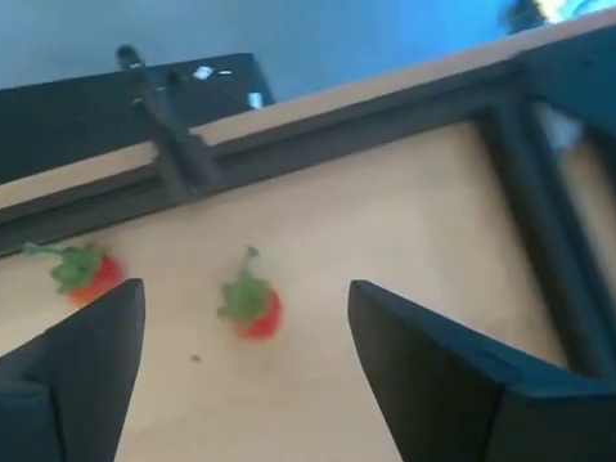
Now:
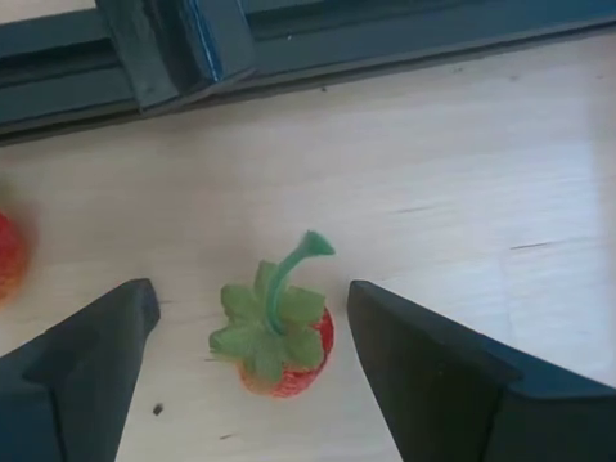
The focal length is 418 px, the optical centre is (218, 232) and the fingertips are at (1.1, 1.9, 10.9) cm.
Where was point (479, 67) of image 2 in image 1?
[347, 161]
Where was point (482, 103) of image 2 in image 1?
[350, 181]
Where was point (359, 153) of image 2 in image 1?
[288, 212]
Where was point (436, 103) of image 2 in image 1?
[325, 184]
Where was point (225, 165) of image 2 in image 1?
[221, 225]
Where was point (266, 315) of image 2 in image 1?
[243, 296]
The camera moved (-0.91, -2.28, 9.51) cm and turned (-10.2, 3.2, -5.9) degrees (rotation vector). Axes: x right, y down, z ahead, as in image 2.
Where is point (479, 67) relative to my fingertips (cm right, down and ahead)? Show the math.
In image 1: (347, 161)
Lens distortion: small
With the camera's turn undone = (347, 161) rotated by (10.2, -3.2, 5.9) degrees = (338, 96)
Disparity in x = 338 − 479 = -141 px
Pixels from centre = 338 − 218 = 120 px
Depth = (focal length × move right − pixels from centre × move ahead) / disparity = (418 × (-0.91) − 120 × 9.51) / (-141) = (-380.38 − 1141.2) / (-141) = -1521.58 / (-141) = 10.8 cm
Right of the camera = (x − centre x) × depth / focal length = (479 − 218) × 10.8 / 418 = 6.7 cm
Down from the camera = (y − centre y) × depth / focal length = (67 − 232) × 10.8 / 418 = -4.3 cm
Offset = (right, down, depth) − fingertips = (6.7, -4.3, 10.8) − (1.1, 1.9, 10.9) = (5.6, -6.2, -0.1) cm
Between the fingers? no
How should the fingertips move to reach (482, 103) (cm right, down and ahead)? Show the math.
In image 1: (350, 181)
Lens distortion: small
With the camera's turn undone = (350, 181) rotated by (10.2, -3.2, 5.9) degrees = (337, 118)
Disparity in x = 337 − 482 = -145 px
Pixels from centre = 337 − 218 = 119 px
Depth = (focal length × move right − pixels from centre × move ahead) / disparity = (418 × (-0.91) − 119 × 9.51) / (-145) = (-380.38 − 1131.69) / (-145) = -1512.07 / (-145) = 10.4 cm
Right of the camera = (x − centre x) × depth / focal length = (482 − 218) × 10.4 / 418 = 6.6 cm
Down from the camera = (y − centre y) × depth / focal length = (103 − 232) × 10.4 / 418 = -3.2 cm
Offset = (right, down, depth) − fingertips = (6.6, -3.2, 10.4) − (1.1, 1.9, 10.9) = (5.5, -5.1, -0.5) cm
Between the fingers? no
